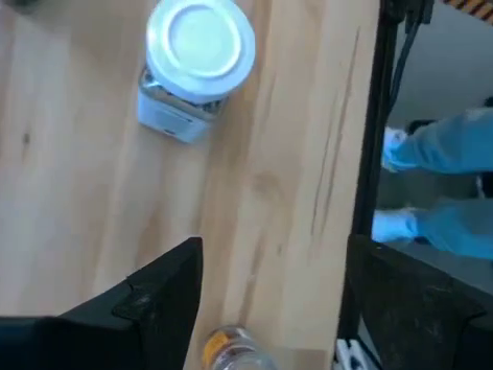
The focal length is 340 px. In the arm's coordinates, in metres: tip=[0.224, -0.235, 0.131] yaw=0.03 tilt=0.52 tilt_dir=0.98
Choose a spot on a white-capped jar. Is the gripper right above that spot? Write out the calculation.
White-capped jar: at (200, 37)
Spot straight below the gripper: (193, 230)
Gap right in the image ≈ -0.019 m (measured in the arm's xy plane; from this camera angle, the point appears right of the landing spot)
Gap up in the image ≈ 0.084 m
Image right, in the arm's axes = (cos(yaw), sin(yaw)) = (cos(0.03), sin(0.03)) = (1.000, 0.030)
Image up, in the arm's axes = (-sin(yaw), cos(yaw)) = (-0.030, 1.000)
Move = gap right × image right + gap up × image up = -0.019 × (1.000, 0.030) + 0.084 × (-0.030, 1.000) = (-0.022, 0.083) m
Target = tip + move = (0.224, -0.235) + (-0.022, 0.083) = (0.202, -0.152) m
Distance to move = √((-0.022)² + 0.083²) = 0.086 m
Lined up (within 0.02 m)? 0.086 ≥ 0.02, so no
